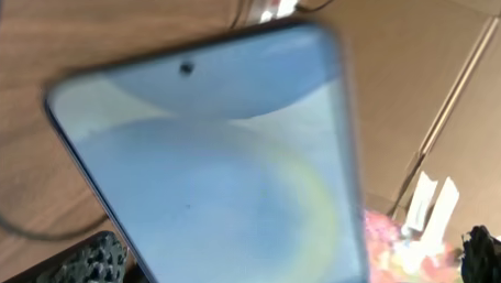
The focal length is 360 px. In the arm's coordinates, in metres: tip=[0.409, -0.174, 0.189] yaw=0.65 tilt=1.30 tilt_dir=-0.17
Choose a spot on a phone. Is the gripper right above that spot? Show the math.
Phone: at (203, 128)
Where the gripper would land: (150, 184)
Offset right in the picture ≈ 0.019 m
Offset up in the picture ≈ 0.008 m
Picture right, in the arm's axes = (cos(yaw), sin(yaw)) = (cos(0.65), sin(0.65)) = (0.796, 0.605)
Picture up, in the arm's axes = (-sin(yaw), cos(yaw)) = (-0.605, 0.796)
Move = offset right × picture right + offset up × picture up = 0.019 × (0.796, 0.605) + 0.008 × (-0.605, 0.796) = (0.010, 0.018) m
Goal = tip + move = (0.409, -0.174) + (0.010, 0.018) = (0.419, -0.156) m
Length of the move = √(0.010² + 0.018²) = 0.021 m
Lined up (within 0.02 m)? 0.021 ≥ 0.02, so no
